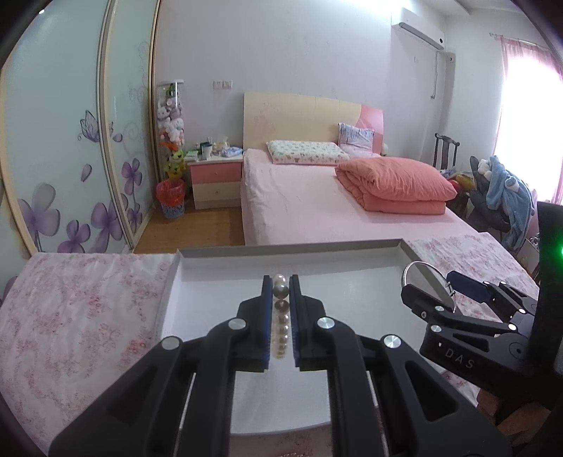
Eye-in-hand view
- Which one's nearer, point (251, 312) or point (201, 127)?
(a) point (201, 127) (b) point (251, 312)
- (b) point (251, 312)
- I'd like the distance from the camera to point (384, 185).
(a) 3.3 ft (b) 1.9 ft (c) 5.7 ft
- (a) 3.3 ft
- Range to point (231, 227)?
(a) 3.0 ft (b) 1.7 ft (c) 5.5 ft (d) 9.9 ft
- (c) 5.5 ft
